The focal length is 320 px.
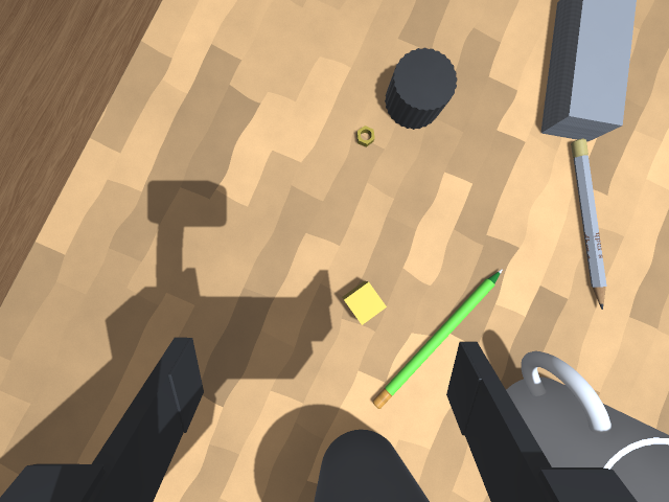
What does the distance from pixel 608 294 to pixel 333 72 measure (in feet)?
0.93

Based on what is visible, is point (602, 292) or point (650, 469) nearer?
point (650, 469)

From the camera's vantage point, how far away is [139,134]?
0.25 meters

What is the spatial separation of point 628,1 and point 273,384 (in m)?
0.39

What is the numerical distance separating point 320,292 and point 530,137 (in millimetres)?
211

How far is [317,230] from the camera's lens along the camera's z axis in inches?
9.81

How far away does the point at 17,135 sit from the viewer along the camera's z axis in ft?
3.67

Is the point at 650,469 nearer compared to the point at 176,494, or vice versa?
the point at 650,469

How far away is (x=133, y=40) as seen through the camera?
45.45 inches

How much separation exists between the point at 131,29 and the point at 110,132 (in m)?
1.28

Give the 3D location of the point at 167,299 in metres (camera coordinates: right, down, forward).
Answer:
(-0.126, 0.037, 0.242)

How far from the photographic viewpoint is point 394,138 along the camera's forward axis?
10.06 inches

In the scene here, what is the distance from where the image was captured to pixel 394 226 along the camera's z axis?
0.827 ft

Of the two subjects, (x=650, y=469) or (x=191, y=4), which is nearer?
(x=650, y=469)

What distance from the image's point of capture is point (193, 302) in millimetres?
243

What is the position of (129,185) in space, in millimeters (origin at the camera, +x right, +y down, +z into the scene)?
(-157, -50, 245)

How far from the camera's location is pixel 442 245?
253 millimetres
